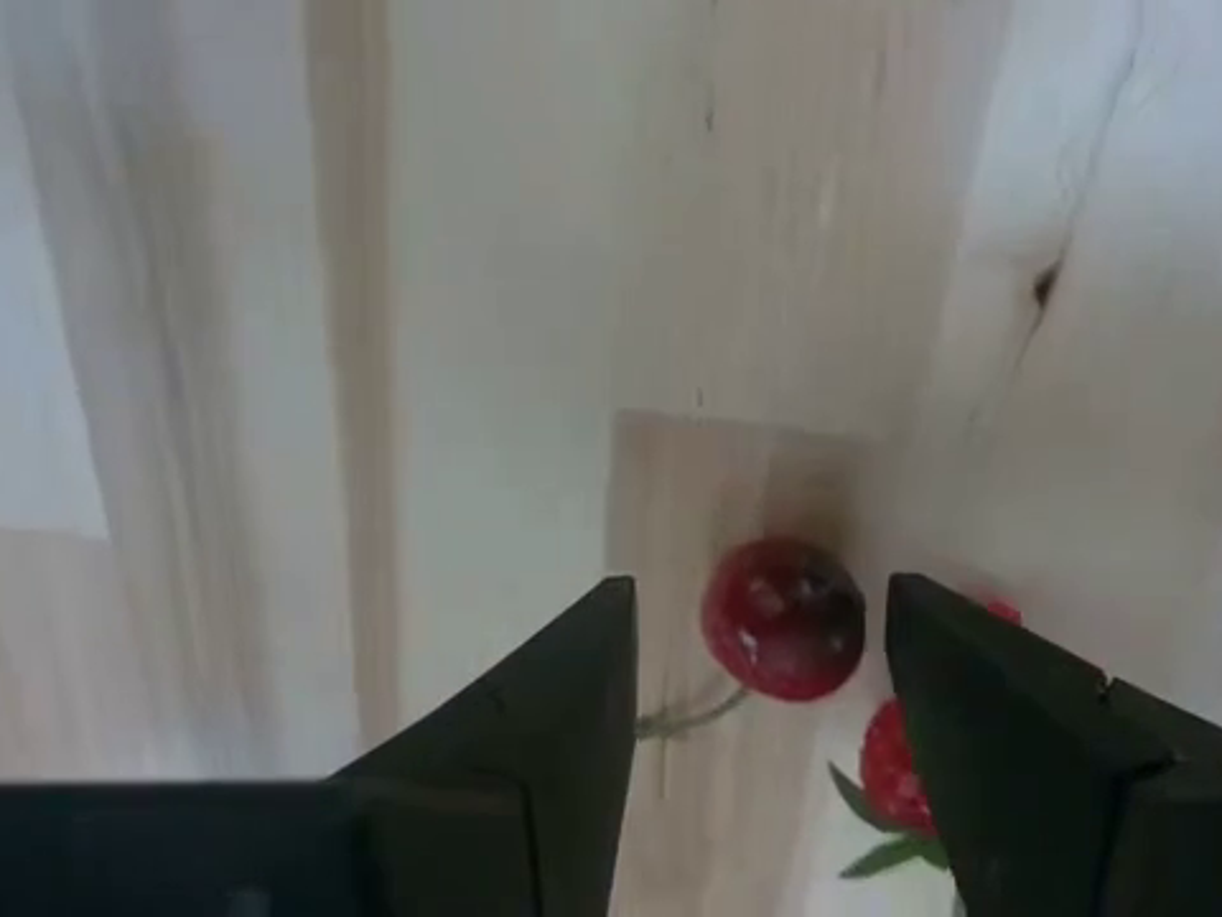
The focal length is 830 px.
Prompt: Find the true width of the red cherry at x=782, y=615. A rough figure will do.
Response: 2 centimeters

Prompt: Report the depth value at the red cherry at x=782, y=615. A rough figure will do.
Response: 11 centimeters

